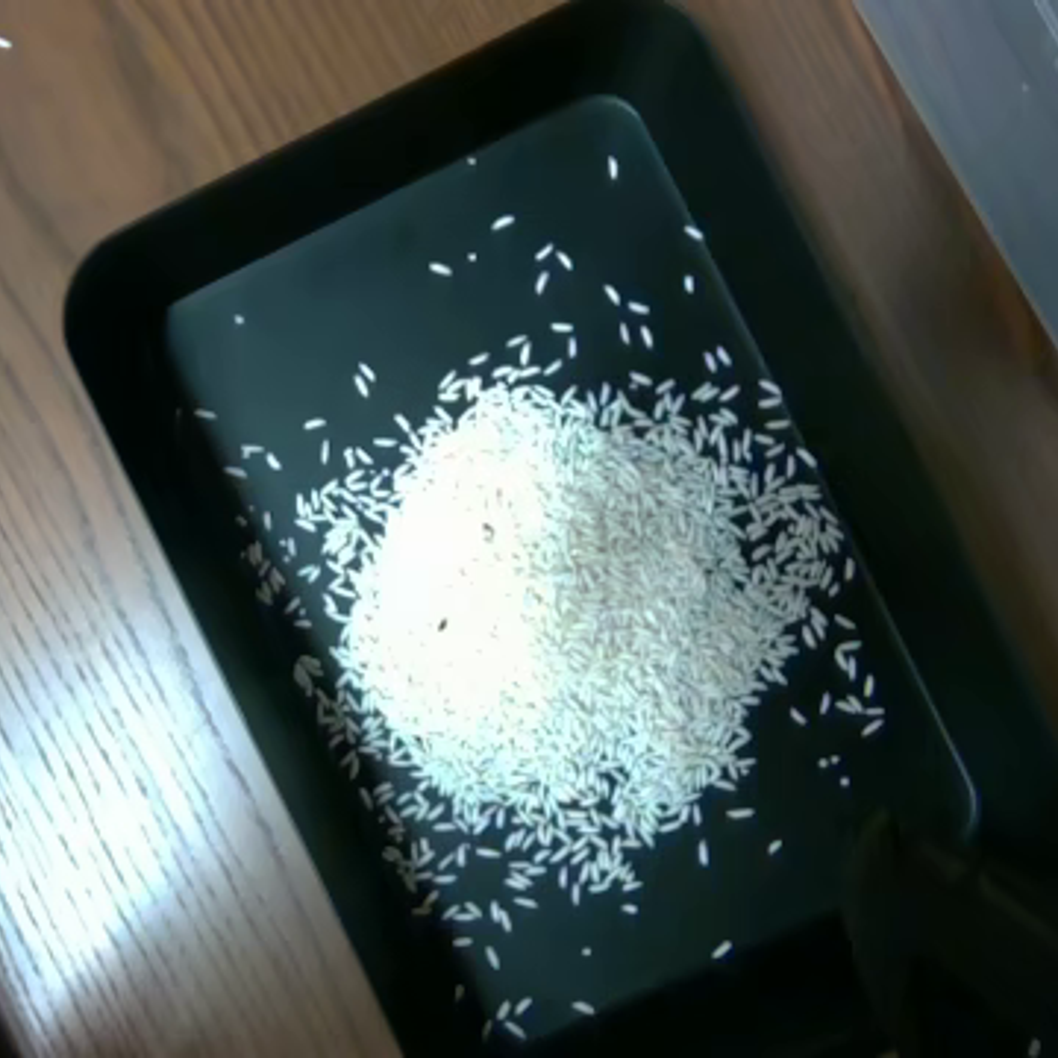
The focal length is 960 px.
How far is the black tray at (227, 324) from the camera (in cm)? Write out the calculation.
Real size ≈ 19.8 cm
Opposite edges: (262, 749), (899, 433)
Size in pixels = √((899 − 262)² + (749 − 433)²) = 711 px
Depth = focal length × real size / size in pixels = 960 × 19.8 / 711 = 26.7 cm
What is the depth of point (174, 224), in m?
0.263
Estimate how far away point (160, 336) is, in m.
0.289
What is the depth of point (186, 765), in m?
0.292
